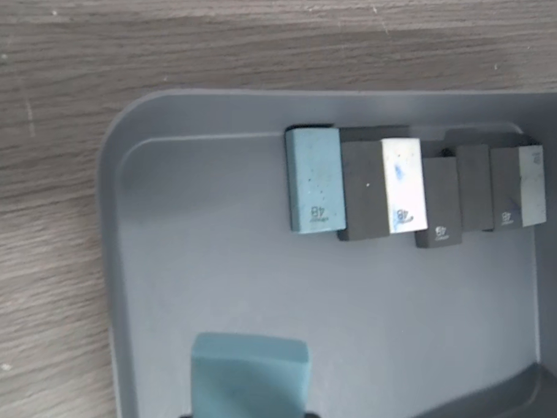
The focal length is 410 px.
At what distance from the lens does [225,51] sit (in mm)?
182

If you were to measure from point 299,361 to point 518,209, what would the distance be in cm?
22.9

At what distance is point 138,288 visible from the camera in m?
0.16

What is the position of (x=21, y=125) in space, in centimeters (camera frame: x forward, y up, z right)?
(14.5, 2.9, -9.6)

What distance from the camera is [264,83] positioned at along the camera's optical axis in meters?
0.19

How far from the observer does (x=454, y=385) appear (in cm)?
24.9

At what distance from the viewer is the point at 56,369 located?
15.1cm

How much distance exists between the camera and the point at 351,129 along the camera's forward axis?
0.21 m

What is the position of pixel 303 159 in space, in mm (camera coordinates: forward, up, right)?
(191, 22, 10)

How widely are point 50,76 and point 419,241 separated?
193 millimetres

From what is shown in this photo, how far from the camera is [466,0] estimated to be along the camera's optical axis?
25.5 cm

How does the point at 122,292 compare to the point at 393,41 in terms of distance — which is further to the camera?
the point at 393,41

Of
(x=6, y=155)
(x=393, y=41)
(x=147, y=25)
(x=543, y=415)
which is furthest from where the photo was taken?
(x=543, y=415)

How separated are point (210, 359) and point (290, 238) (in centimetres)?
12.5

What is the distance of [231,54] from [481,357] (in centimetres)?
21.9

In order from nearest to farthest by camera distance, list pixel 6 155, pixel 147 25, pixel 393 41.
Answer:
pixel 6 155
pixel 147 25
pixel 393 41

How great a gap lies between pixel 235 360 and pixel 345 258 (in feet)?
0.47

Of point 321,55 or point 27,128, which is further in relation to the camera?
point 321,55

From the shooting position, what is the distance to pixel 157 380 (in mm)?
167

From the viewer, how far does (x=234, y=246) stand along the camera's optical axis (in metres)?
0.18

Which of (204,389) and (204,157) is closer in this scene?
(204,389)

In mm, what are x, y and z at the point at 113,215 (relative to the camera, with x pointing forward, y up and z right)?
(155, -2, -65)

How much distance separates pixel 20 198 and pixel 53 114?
1.27 inches
